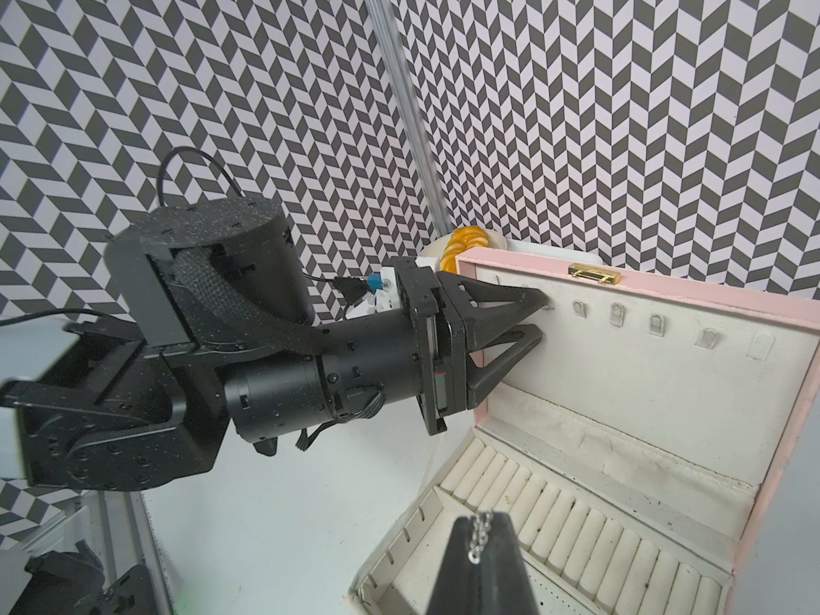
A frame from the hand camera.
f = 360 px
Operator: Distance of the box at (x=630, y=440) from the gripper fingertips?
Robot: 224 mm
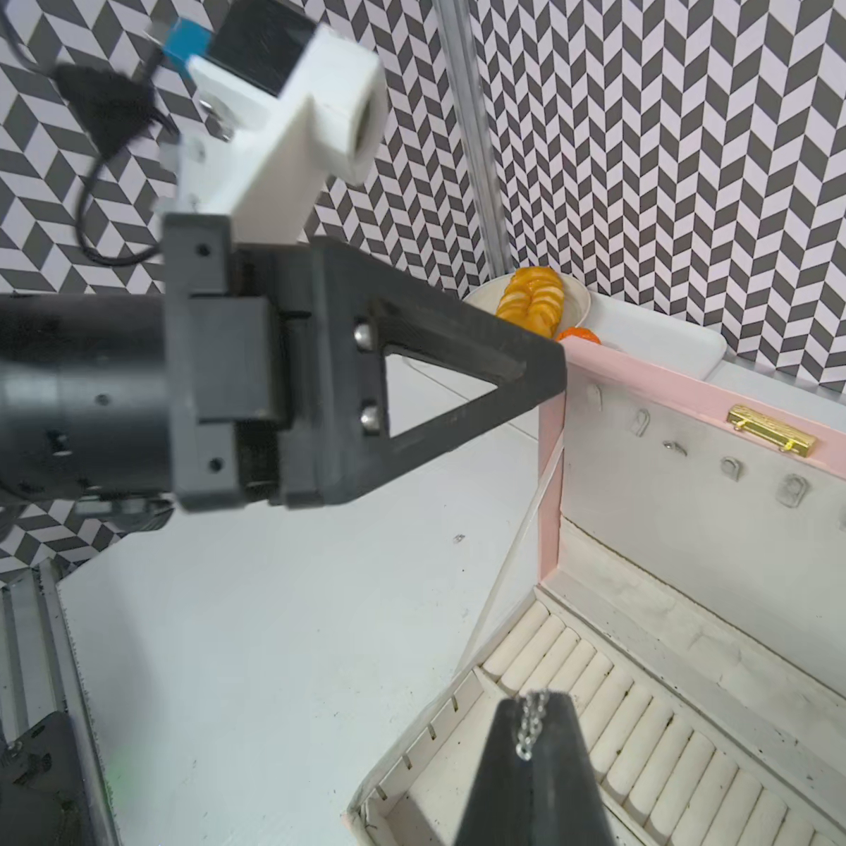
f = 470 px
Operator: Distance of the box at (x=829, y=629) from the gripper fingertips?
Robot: 197 mm
